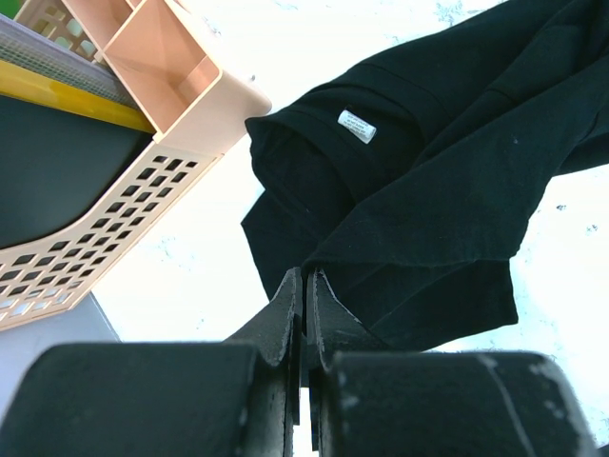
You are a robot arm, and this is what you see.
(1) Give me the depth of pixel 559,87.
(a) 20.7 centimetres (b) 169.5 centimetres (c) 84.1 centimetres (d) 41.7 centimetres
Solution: (a) 20.7 centimetres
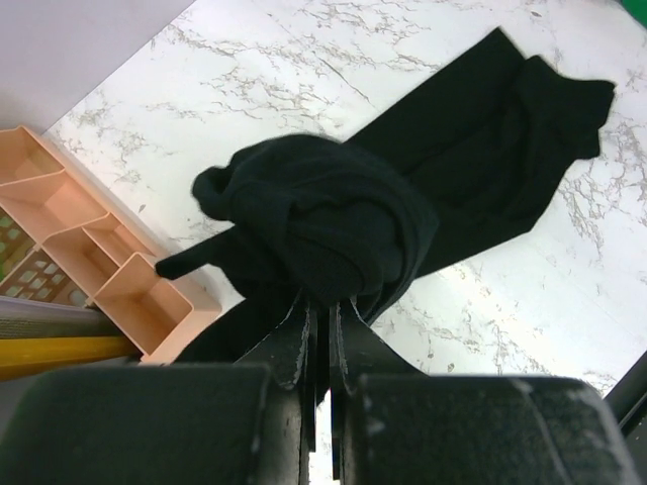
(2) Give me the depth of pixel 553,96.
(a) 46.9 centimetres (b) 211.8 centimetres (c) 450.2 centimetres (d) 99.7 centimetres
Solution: (a) 46.9 centimetres
